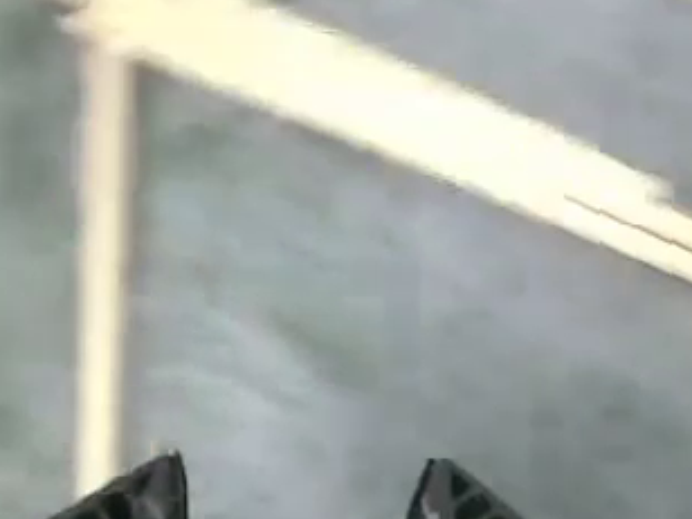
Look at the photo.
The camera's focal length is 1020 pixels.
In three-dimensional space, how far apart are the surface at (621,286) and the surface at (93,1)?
about 126 mm
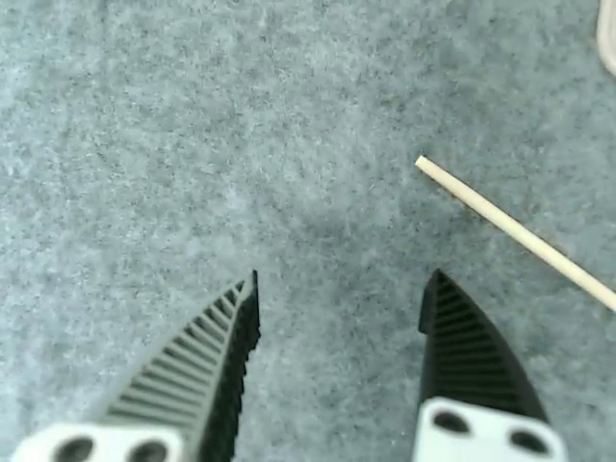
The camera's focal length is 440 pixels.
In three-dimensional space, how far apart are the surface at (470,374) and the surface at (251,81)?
about 112 mm
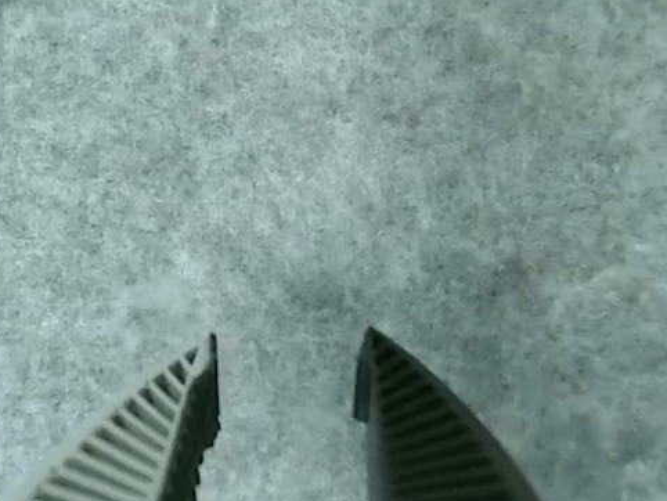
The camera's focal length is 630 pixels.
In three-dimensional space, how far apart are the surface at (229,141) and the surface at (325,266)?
about 39 mm
